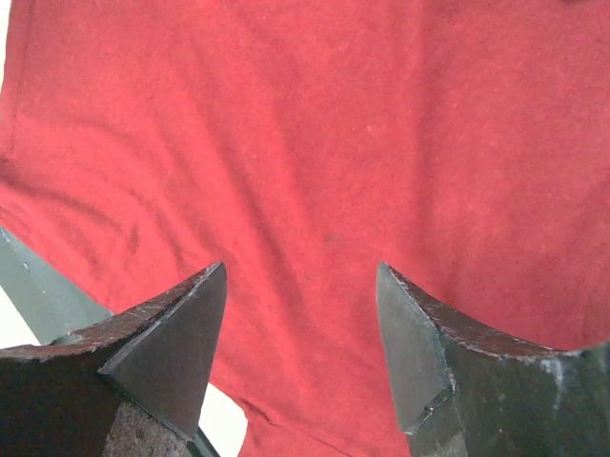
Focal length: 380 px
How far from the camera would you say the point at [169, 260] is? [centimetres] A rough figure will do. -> The point at [169, 260] sits about 33 centimeters away.
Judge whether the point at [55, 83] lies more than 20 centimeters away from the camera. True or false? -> True
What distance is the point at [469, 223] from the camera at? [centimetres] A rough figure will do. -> I'd estimate 24 centimeters.
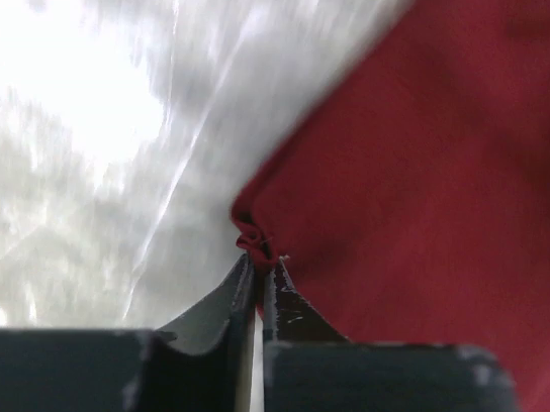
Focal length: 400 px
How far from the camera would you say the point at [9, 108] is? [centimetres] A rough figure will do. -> The point at [9, 108] sits about 12 centimeters away.
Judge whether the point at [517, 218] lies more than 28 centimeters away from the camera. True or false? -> False
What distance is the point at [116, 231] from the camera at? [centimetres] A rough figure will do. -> I'd estimate 14 centimeters.
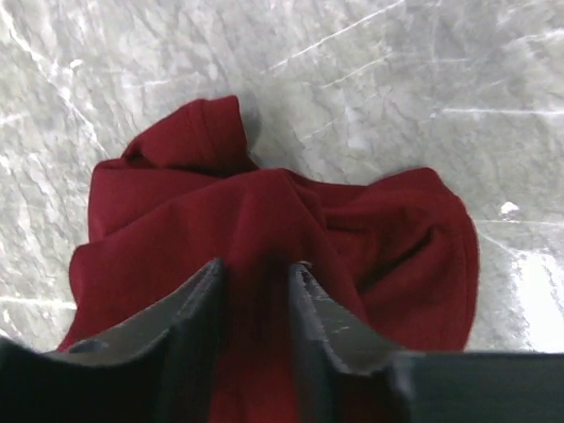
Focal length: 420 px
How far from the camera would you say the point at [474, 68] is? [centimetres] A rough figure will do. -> The point at [474, 68] sits about 20 centimeters away.
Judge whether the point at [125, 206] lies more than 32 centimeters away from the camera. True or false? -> False
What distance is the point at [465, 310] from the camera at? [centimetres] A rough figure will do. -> I'd estimate 18 centimeters.
